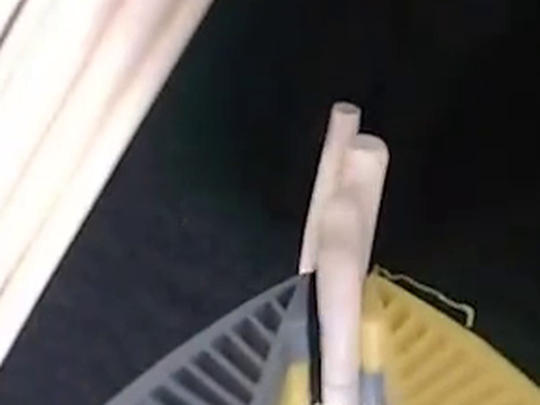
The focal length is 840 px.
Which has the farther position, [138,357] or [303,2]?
[138,357]

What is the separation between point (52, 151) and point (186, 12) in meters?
0.029

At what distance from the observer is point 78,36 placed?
11.4 centimetres

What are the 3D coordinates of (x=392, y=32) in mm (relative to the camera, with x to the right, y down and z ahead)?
(16, -22, 108)

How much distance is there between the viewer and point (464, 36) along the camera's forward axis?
0.107 m

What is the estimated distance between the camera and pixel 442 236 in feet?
0.404

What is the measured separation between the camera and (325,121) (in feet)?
0.380

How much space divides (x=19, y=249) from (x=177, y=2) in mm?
47

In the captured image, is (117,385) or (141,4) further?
(117,385)

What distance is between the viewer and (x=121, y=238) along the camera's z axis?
0.130 meters

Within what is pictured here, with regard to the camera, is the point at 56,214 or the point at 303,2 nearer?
the point at 303,2

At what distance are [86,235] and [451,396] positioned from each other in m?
0.060

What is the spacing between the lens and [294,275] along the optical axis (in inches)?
5.02

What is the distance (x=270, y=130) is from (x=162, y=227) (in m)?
0.023

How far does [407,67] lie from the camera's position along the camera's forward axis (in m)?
0.110

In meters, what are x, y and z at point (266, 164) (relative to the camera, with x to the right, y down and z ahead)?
(-0.001, -0.005, 0.120)

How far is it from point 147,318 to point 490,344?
55 millimetres

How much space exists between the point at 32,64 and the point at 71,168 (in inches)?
0.63

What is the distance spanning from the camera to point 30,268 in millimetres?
135

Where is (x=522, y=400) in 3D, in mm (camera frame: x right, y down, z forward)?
(30, 24, 99)

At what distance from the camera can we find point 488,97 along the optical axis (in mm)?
111
